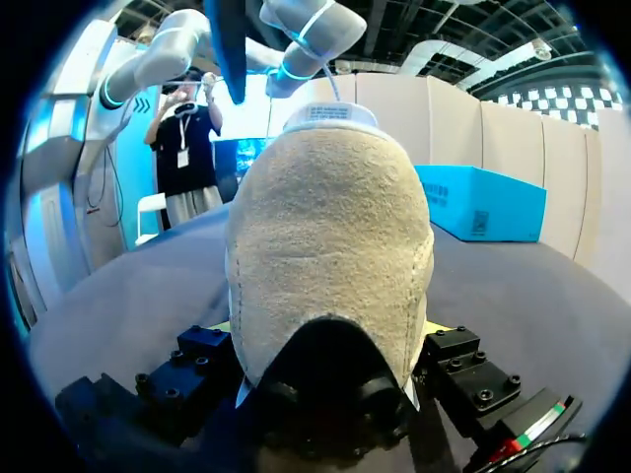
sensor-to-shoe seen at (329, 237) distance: 5.9cm.
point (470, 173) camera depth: 29.5cm.
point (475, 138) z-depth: 158.5cm.
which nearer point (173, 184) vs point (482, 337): Point (482, 337).
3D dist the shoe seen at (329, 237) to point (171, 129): 148.9cm.
